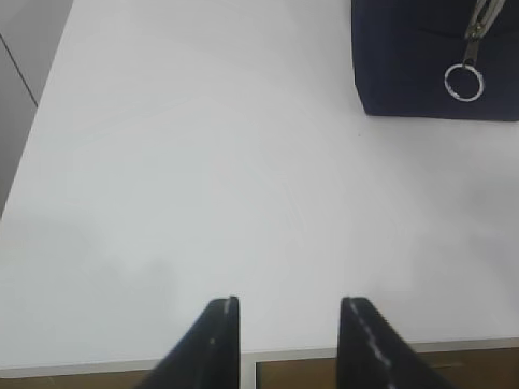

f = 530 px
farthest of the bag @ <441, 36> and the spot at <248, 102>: The spot at <248, 102>
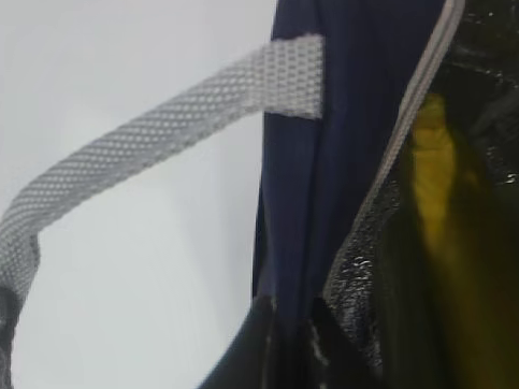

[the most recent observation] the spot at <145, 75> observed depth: 364mm
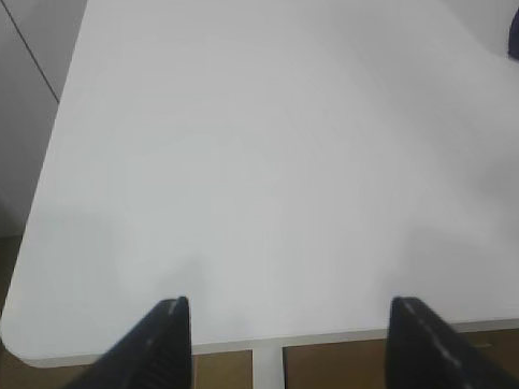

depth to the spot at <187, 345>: 115mm
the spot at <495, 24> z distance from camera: 462mm
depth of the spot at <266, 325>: 337mm
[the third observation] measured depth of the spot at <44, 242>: 394mm
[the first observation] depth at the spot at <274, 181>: 413mm
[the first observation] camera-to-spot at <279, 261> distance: 370mm
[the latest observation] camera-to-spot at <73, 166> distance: 433mm
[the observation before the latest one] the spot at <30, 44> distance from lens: 386mm
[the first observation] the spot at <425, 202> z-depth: 394mm
